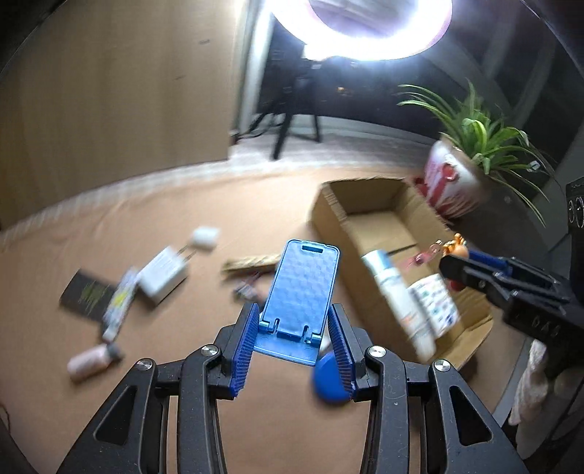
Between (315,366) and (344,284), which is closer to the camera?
(315,366)

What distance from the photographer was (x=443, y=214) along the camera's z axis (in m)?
0.383

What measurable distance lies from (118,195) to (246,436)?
0.355 m

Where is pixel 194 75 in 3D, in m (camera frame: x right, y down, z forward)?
(-0.141, -0.248, 0.227)

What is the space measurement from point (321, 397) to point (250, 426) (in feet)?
0.238

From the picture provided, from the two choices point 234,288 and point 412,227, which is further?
point 412,227

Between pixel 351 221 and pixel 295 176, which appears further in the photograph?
pixel 295 176

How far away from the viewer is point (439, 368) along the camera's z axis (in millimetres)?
62

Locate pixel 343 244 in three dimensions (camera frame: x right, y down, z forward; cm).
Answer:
(5.4, -0.5, 23.6)

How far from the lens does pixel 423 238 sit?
307 mm

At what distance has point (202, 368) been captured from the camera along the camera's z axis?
0.219ft

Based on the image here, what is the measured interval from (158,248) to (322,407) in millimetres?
245

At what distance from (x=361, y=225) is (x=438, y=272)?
14.2 cm

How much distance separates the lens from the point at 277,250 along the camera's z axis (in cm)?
26.7

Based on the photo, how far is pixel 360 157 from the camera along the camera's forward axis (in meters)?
0.464

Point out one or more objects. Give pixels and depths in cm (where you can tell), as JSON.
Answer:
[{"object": "white bottle", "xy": [398, 295], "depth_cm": 22.2}, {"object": "white charger", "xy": [162, 278], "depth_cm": 19.1}, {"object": "open cardboard box", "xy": [330, 213], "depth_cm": 24.7}, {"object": "black card", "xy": [87, 295]}, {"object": "printed packet", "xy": [434, 302], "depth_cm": 22.4}, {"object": "wooden clothespin", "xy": [248, 262], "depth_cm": 23.7}]

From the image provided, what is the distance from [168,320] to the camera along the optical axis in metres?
0.190

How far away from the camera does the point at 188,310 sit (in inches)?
7.95
